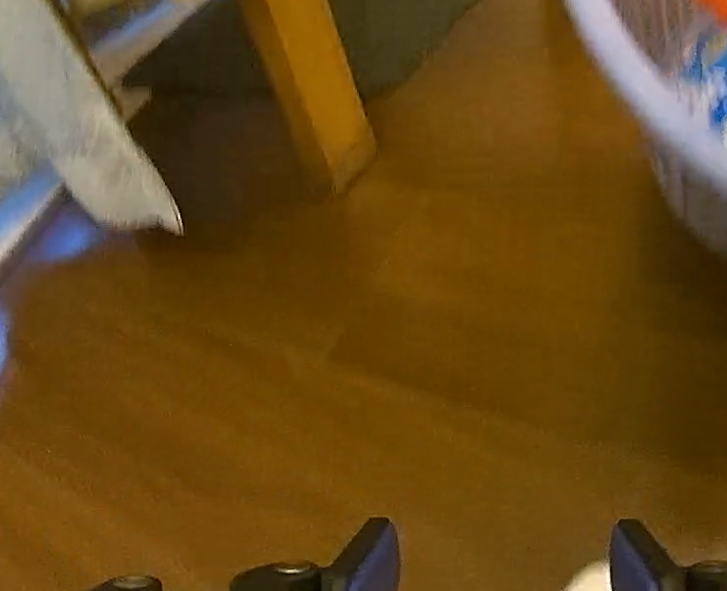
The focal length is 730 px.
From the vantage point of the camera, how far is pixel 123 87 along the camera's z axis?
0.794 metres

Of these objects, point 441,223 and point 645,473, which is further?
point 441,223

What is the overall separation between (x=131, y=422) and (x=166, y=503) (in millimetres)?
72

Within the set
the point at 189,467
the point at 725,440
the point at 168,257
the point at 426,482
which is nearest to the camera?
the point at 725,440

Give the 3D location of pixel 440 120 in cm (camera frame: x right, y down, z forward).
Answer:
(5.5, -13.3, 54.5)

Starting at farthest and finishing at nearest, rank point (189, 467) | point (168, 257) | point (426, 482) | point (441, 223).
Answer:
point (168, 257) → point (441, 223) → point (189, 467) → point (426, 482)

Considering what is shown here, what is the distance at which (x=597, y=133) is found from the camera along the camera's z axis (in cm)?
48.0

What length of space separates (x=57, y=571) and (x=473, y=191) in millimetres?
359

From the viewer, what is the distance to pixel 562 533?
1.021ft

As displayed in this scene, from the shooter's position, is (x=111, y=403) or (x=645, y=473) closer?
(x=645, y=473)

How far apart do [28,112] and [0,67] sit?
1.50 inches

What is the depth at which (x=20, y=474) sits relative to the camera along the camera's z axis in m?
0.461

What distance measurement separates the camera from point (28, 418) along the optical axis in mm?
494

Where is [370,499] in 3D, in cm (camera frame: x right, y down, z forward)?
(0.2, 10.1, 35.8)

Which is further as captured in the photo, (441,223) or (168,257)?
(168,257)

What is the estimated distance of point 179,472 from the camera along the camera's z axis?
1.352ft

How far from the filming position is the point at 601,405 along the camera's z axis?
34.5 centimetres

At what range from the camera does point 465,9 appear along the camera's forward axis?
2.146 ft

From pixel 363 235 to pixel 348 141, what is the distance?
73 millimetres

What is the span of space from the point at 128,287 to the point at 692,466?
417mm

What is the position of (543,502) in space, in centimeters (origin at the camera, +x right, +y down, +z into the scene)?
(8.2, 9.6, 32.4)

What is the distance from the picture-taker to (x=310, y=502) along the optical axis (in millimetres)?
369

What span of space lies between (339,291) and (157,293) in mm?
153
